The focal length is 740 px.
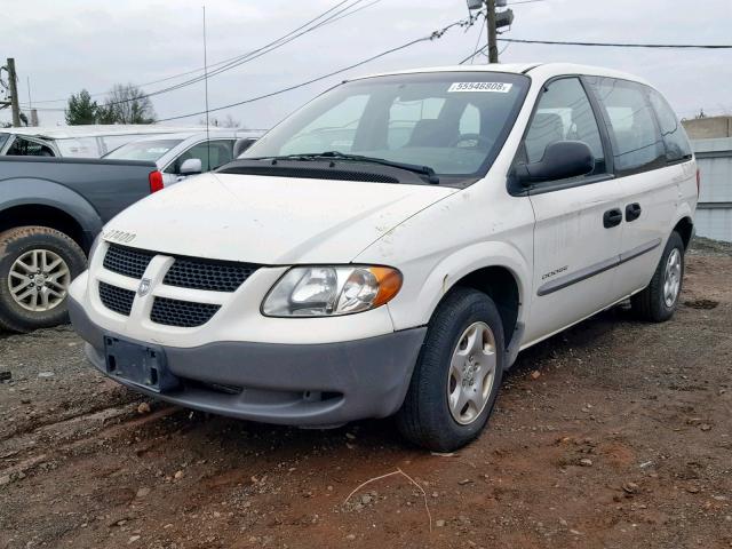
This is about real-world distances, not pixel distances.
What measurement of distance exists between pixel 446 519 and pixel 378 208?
1235 mm

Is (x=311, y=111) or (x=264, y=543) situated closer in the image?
(x=264, y=543)

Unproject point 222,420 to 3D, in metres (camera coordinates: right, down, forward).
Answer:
(-0.72, 0.73, 3.69)

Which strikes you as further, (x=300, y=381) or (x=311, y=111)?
(x=311, y=111)

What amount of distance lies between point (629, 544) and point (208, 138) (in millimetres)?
7535

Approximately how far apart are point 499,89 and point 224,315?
204 centimetres

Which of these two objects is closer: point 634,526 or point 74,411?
point 634,526

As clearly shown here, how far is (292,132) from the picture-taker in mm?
4344

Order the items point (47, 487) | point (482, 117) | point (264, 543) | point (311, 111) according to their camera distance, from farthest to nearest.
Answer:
1. point (311, 111)
2. point (482, 117)
3. point (47, 487)
4. point (264, 543)

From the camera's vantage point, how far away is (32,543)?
2666 mm

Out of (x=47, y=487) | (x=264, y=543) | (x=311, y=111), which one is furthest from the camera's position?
(x=311, y=111)

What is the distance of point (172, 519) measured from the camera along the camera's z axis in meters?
2.78

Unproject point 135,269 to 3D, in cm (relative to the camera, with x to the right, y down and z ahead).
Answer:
(-98, -2, 314)

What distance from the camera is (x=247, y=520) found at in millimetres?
2752

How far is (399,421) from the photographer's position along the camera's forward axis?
3.11 metres

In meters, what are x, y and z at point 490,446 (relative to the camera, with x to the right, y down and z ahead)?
(0.56, 0.78, 3.37)

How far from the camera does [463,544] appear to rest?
257cm

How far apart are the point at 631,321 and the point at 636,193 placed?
4.67ft

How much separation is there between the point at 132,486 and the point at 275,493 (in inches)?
24.3

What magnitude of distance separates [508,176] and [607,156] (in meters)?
1.25

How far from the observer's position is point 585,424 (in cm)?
364

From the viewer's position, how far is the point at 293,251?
278 centimetres

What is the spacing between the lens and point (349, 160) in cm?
369
